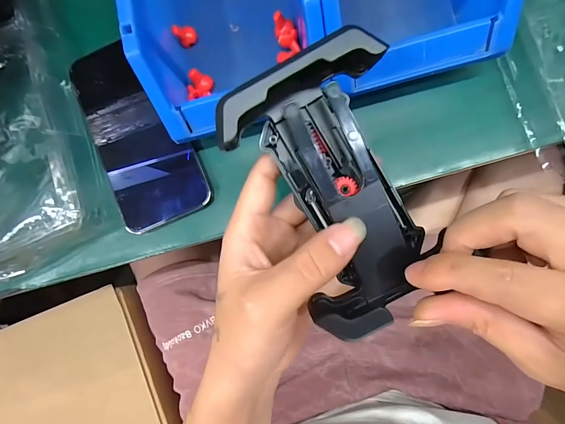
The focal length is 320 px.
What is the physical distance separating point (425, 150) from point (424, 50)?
0.07 m

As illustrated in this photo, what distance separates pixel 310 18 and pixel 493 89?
0.15 metres

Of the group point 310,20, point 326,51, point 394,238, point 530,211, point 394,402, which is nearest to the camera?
point 530,211

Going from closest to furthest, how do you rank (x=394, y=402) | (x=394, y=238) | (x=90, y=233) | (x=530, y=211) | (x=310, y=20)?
(x=530, y=211) → (x=394, y=238) → (x=310, y=20) → (x=90, y=233) → (x=394, y=402)

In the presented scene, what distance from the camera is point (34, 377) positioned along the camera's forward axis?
49.0cm

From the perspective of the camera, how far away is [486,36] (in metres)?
0.21

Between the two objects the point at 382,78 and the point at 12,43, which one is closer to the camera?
the point at 382,78

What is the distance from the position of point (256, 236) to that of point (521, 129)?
211mm

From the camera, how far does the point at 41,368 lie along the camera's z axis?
1.608 ft

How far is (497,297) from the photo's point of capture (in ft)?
0.41

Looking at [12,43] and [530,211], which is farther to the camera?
[12,43]

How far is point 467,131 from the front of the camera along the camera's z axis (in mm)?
247

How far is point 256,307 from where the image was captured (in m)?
0.15

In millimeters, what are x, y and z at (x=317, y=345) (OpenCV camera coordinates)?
(45, 170, 413)

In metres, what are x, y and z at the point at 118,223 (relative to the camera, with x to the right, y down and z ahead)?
(-0.135, 0.009, 0.266)

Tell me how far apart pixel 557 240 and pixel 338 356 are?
0.34m

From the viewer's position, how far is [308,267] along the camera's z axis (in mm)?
151

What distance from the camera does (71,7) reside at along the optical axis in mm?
301

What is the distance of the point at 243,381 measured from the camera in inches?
6.76

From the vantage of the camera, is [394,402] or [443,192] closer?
[394,402]

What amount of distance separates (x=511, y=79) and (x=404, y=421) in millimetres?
312

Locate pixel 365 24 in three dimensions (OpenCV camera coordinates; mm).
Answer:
(66, -149, 258)

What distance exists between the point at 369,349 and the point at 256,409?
24.8 centimetres
